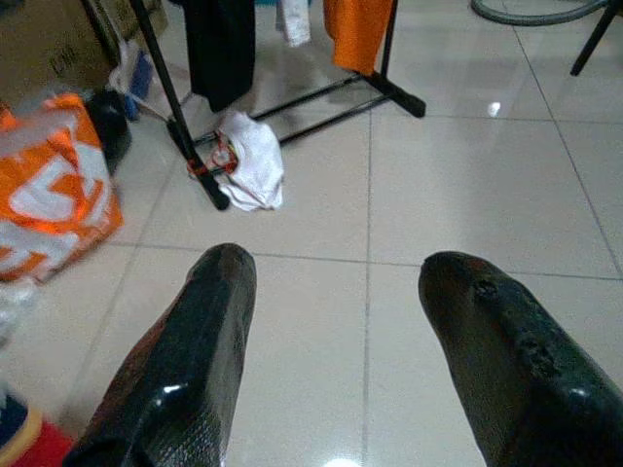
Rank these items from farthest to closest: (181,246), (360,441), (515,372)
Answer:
(181,246) > (360,441) > (515,372)

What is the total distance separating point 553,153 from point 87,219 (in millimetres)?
1188

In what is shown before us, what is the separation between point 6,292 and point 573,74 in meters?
1.692

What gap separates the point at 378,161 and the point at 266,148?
30.7 cm

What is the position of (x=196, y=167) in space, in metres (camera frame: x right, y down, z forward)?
(-0.301, -0.162, 1.025)

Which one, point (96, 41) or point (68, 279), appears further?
point (96, 41)

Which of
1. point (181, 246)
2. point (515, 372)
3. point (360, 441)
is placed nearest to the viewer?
point (515, 372)

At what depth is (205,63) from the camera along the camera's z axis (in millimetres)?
878

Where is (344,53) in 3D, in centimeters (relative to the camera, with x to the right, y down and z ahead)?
(8.2, -44.6, 98.5)

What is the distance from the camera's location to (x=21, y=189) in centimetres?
74.1

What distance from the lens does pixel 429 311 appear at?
0.101 meters

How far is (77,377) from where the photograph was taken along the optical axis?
771 millimetres

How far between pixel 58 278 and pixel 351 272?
2.184 ft

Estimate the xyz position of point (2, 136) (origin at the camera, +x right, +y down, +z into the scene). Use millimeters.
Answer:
(-584, -177, 741)

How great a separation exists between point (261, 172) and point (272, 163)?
3.8 centimetres

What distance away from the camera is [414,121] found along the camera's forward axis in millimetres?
1169

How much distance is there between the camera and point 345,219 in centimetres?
97.0

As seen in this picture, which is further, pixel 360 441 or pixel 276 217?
pixel 276 217

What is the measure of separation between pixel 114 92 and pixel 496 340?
1265 mm

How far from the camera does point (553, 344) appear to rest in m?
0.061

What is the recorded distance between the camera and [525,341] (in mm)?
63

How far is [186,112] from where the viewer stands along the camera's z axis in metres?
1.202
